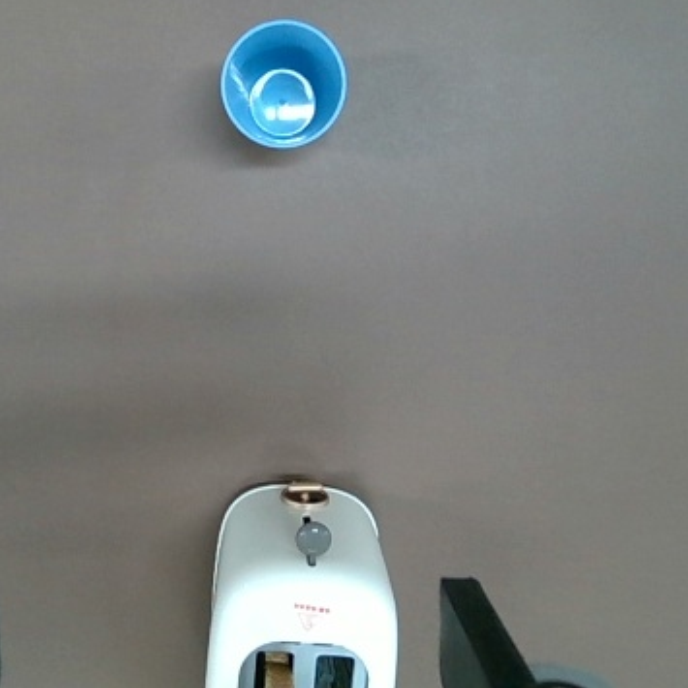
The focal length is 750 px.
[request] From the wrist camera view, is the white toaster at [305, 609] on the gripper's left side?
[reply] No.
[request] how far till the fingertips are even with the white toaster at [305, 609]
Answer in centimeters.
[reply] About 31.8 cm.
